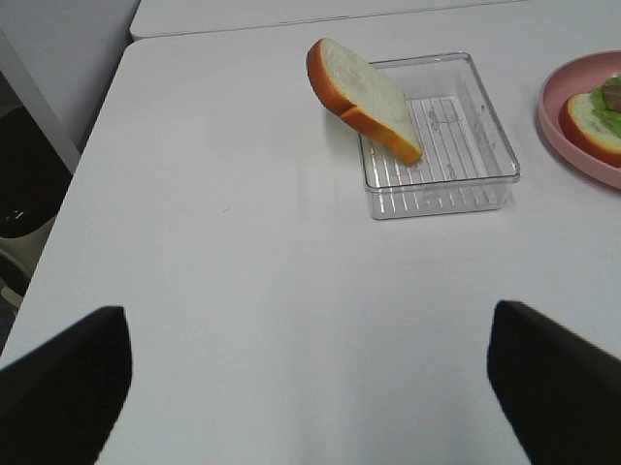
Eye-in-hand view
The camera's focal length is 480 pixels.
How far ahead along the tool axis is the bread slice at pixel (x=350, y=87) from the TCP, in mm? The bread slice at pixel (x=350, y=87) is 352 millimetres ahead.
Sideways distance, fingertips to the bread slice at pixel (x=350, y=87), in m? Best guess: 0.044 metres right.
